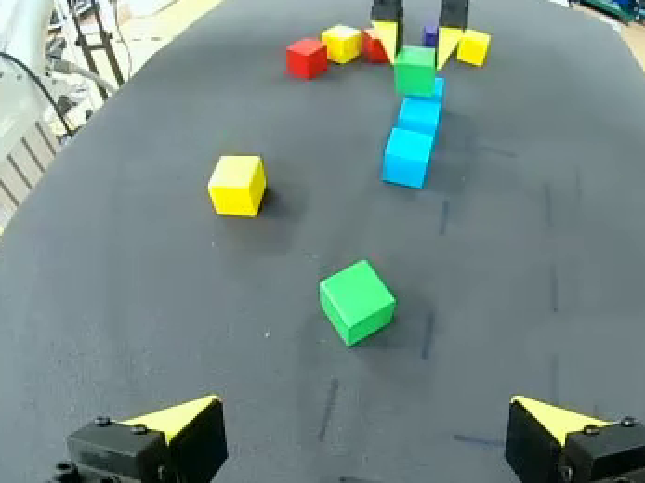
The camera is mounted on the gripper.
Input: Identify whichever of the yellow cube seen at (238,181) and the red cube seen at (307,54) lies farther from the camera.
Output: The red cube.
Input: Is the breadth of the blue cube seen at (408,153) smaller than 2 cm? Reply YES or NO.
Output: NO.
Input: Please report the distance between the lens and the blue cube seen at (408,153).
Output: 26.6 cm.
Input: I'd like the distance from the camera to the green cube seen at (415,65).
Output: 26.7 cm.
